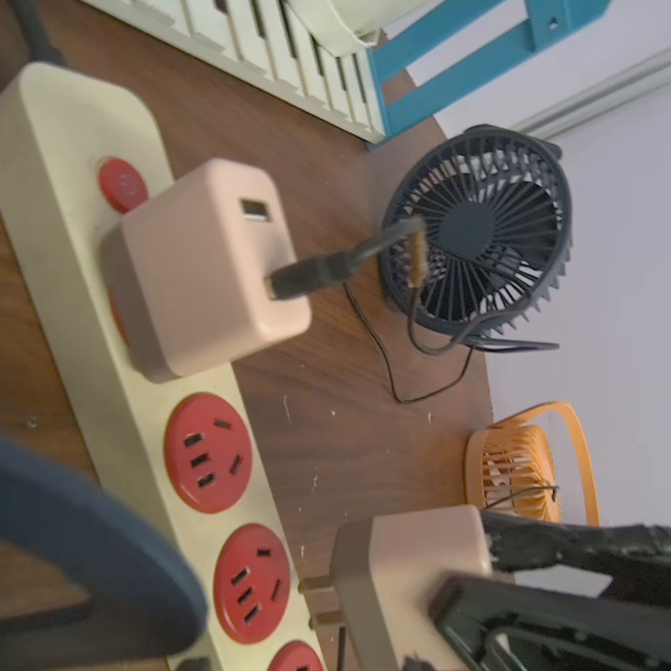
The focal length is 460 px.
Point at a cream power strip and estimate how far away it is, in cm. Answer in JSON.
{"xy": [62, 122], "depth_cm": 13.2}
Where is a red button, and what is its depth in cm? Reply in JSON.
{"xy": [120, 179], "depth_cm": 14.3}
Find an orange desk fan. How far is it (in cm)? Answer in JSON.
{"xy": [509, 453], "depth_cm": 44.2}
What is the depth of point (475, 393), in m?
0.558
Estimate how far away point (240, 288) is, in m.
0.114
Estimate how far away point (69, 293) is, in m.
0.135
